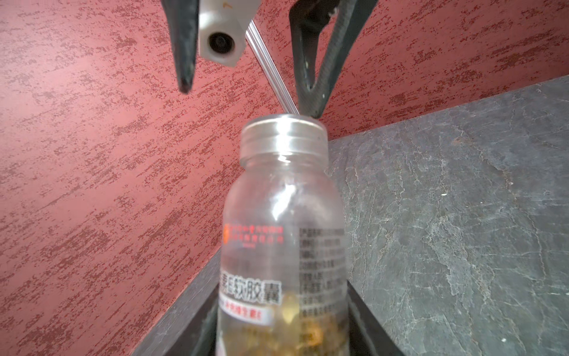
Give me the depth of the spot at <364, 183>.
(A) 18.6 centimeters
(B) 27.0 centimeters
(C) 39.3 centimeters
C
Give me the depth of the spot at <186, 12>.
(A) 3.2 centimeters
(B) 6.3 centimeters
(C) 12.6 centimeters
B
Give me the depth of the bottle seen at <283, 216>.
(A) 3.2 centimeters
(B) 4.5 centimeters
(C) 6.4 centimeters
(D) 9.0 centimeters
C
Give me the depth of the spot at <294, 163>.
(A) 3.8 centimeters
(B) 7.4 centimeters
B
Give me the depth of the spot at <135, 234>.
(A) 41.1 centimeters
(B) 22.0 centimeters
A
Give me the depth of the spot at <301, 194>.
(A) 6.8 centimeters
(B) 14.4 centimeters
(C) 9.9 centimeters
A
